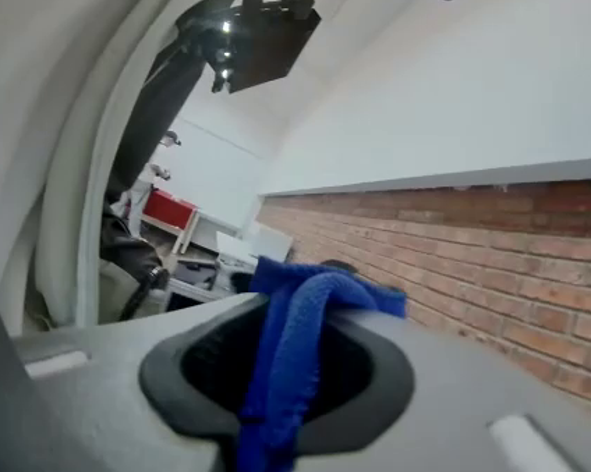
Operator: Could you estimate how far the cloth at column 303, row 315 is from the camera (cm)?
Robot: Estimated at 8.9cm.
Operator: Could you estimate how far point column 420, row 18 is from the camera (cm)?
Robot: Estimated at 83.2cm.
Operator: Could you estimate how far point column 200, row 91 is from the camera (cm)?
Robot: Estimated at 328.6cm.
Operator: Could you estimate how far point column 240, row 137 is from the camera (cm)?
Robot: Estimated at 363.9cm.
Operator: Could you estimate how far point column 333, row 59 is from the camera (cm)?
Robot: Estimated at 189.8cm.
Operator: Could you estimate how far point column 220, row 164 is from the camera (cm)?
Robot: Estimated at 359.6cm.
